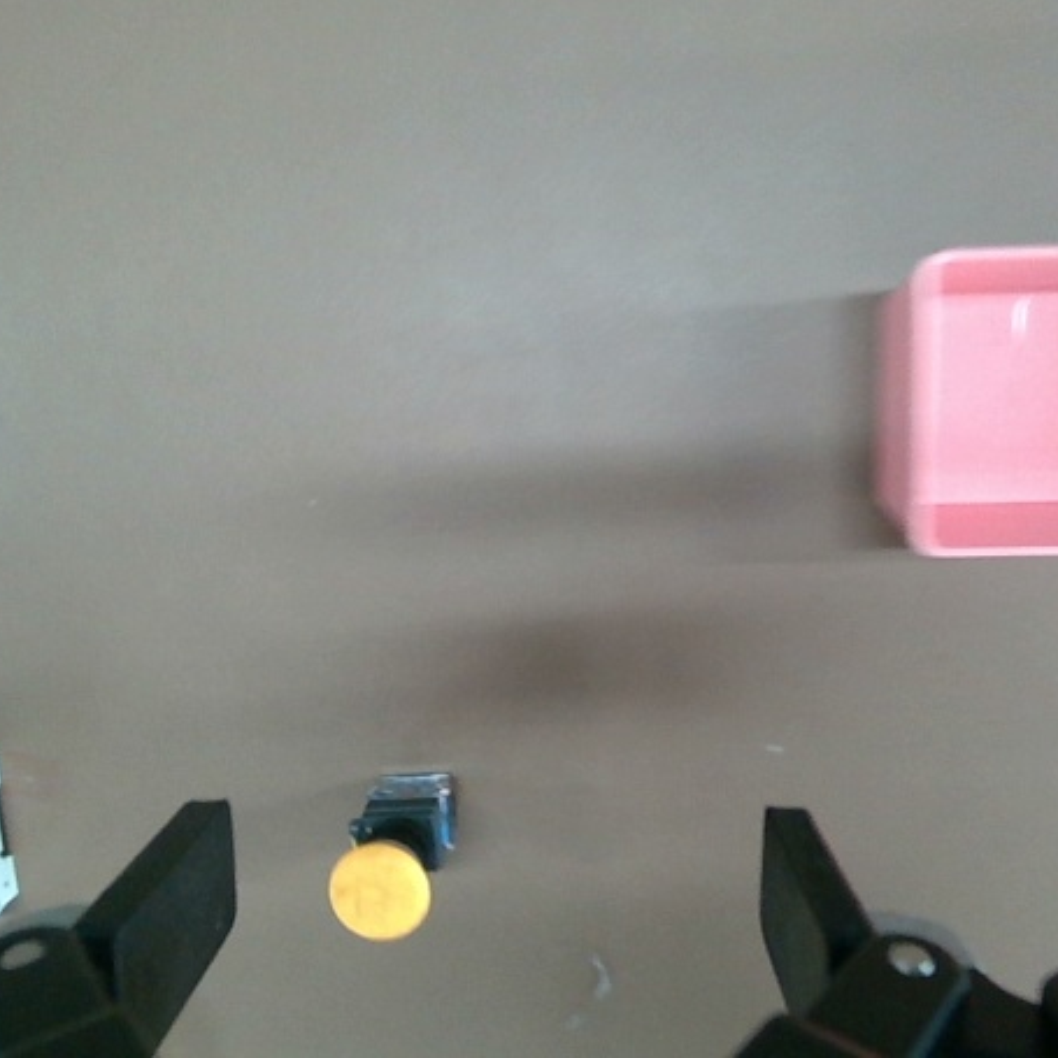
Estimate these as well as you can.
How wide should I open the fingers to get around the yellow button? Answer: about 1.5 inches
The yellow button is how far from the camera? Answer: about 13.2 inches
